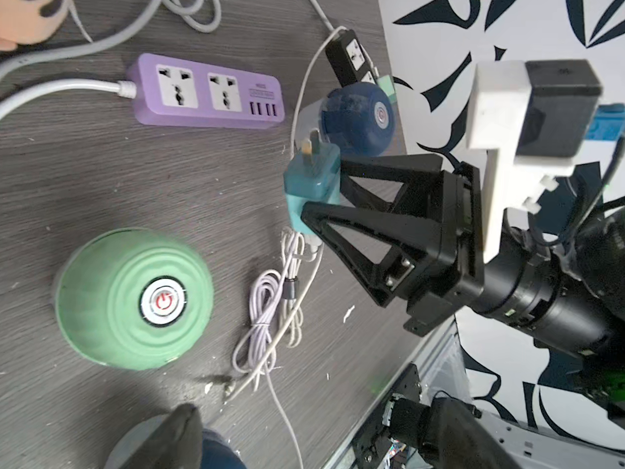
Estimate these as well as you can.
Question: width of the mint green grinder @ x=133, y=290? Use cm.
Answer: Looks like 9.6 centimeters.

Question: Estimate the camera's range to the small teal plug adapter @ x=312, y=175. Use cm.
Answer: 19.6 centimeters from the camera.

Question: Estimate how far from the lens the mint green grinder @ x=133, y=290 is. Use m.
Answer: The camera is 0.191 meters from the mint green grinder @ x=133, y=290.

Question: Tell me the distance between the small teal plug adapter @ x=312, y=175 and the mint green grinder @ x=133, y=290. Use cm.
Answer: I'd say 12.1 centimeters.

